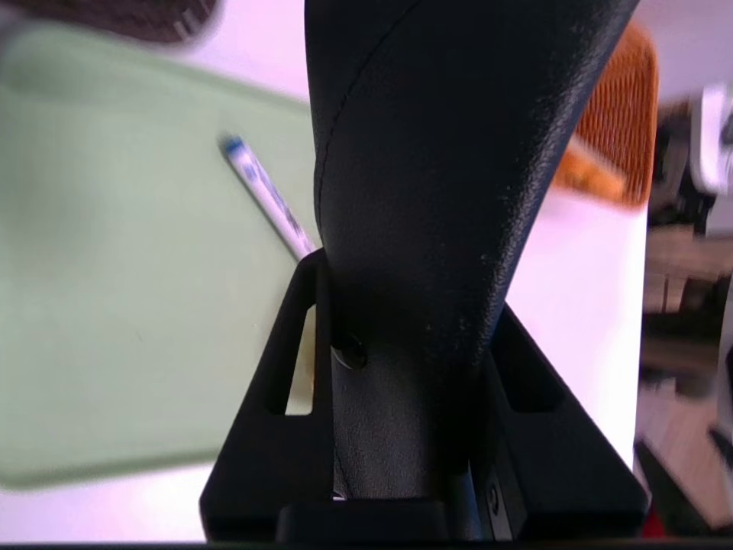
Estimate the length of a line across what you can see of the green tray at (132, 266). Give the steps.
Real size ~ 27.0 cm
Edges: (122, 472), (166, 61)
Size in the image = sqrt((166 - 122)**2 + (472 - 61)**2) = 413 px
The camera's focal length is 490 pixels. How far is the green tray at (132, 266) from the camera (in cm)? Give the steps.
Distance from the camera = focal length * real size / size in the image = 490 * 27.0 / 413 = 32.0 cm
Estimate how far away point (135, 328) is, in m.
0.319
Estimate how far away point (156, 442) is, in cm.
32.8
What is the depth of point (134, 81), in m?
0.316
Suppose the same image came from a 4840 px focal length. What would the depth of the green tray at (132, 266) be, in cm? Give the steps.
Distance from the camera = focal length * real size / size in the image = 4840 * 27.0 / 413 = 316.4 cm
